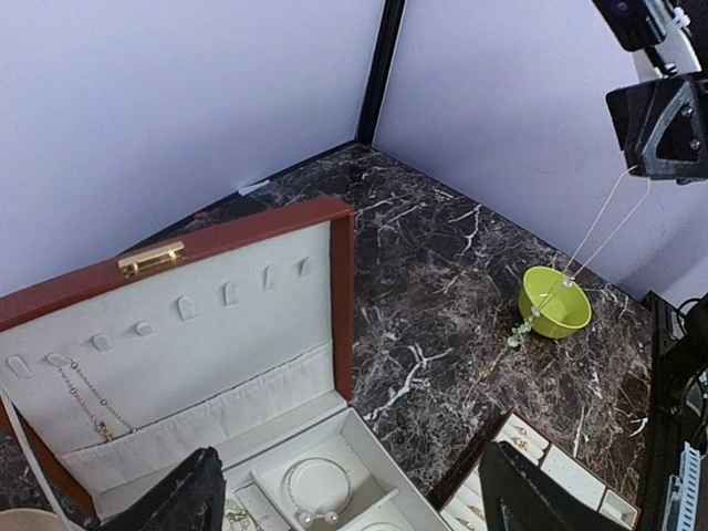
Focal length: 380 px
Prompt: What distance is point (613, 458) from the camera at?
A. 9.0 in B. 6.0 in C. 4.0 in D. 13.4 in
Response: D.

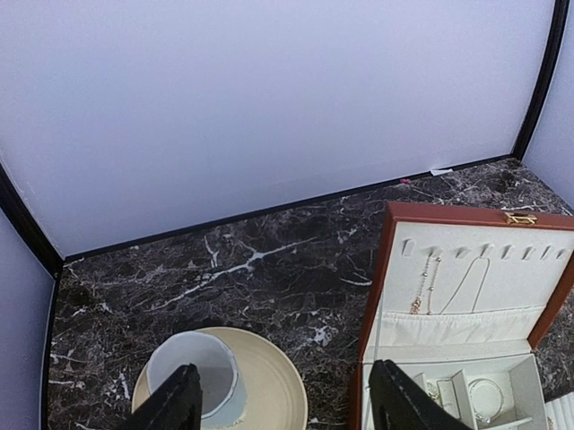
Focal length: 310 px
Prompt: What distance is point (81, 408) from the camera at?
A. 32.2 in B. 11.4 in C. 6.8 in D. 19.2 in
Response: B.

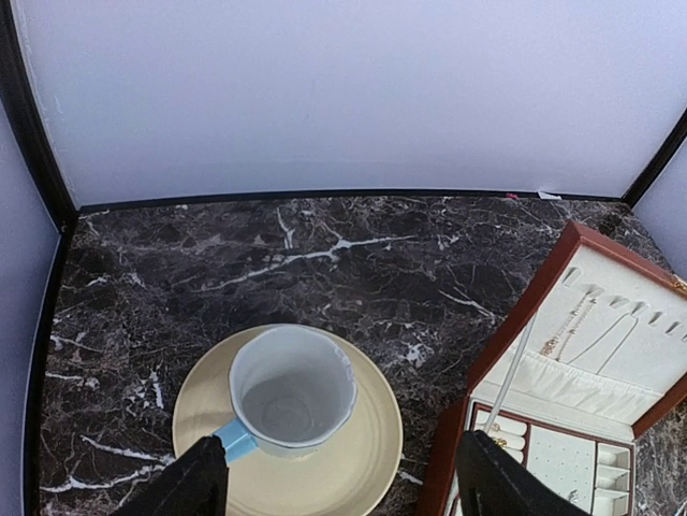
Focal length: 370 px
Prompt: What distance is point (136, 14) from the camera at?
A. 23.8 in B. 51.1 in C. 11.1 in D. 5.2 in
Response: C.

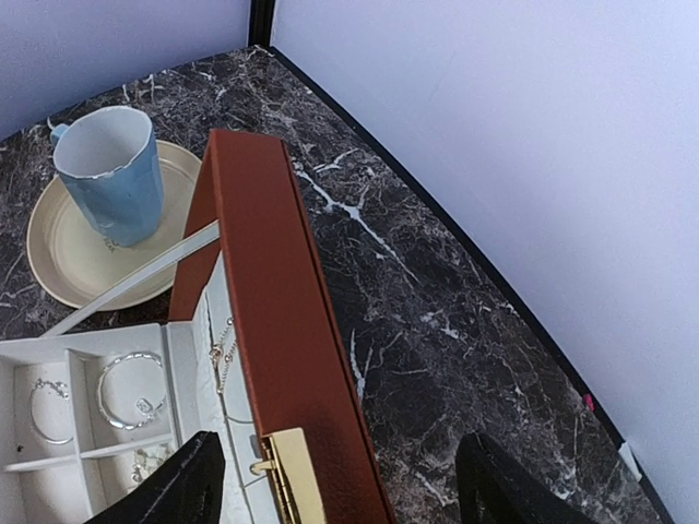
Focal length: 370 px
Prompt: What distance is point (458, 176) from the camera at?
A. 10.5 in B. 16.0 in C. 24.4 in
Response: B.

